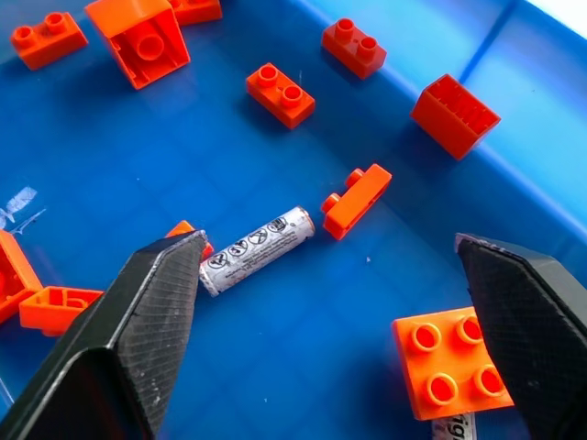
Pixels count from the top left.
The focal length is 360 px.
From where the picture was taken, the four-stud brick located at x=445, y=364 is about 11.2 cm away.
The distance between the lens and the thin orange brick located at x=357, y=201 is 14.1 cm.
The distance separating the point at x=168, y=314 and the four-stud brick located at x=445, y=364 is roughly 8.6 cm.
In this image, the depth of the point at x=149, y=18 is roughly 15.7 cm.
